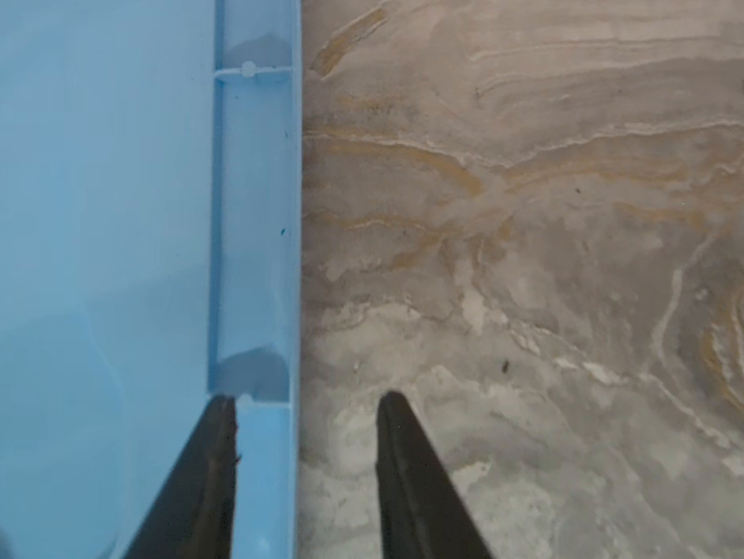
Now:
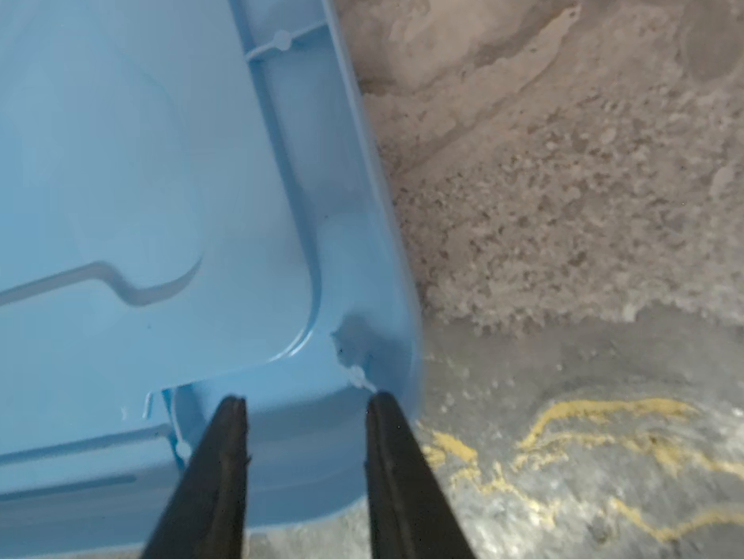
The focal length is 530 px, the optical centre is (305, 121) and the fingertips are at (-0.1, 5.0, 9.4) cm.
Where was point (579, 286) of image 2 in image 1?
out of view
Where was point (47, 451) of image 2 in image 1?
out of view
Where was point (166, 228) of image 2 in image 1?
[74, 511]
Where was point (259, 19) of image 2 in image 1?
[229, 354]
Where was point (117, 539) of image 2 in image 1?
out of view
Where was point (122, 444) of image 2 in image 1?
out of view
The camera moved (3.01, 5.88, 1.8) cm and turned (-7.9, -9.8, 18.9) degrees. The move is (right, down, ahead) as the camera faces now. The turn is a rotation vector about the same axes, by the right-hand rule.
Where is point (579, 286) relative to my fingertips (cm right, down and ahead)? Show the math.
In image 1: out of view, so can't triangulate
Depth ≈ 10.8 cm
Right of the camera ≈ 5.6 cm
Down from the camera ≈ 3.2 cm
From the fingertips = (right, down, depth) - fingertips = (5.6, 3.2, 10.8) - (-0.1, 5.0, 9.4) = (5.7, -1.8, 1.4) cm
Would the fingertips close on that exact spot? no
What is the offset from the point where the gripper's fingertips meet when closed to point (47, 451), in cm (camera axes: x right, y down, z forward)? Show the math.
In image 1: out of view, so can't triangulate
Depth ≈ 14.7 cm
Right of the camera ≈ -7.1 cm
Down from the camera ≈ 8.6 cm
From the fingertips = (right, down, depth) - fingertips = (-7.1, 8.6, 14.7) - (-0.1, 5.0, 9.4) = (-7.0, 3.6, 5.3) cm
Would the fingertips close on that exact spot? no
